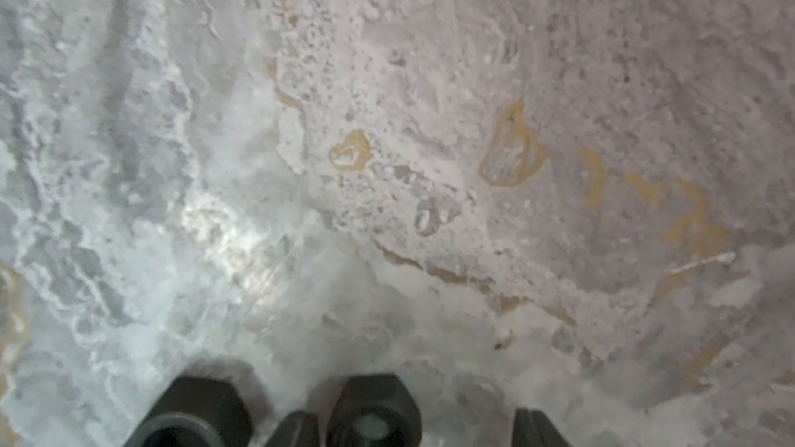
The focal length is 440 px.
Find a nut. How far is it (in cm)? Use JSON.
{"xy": [376, 424], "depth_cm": 9.3}
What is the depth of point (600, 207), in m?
0.094
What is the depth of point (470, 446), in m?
0.100
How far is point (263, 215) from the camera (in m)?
0.090
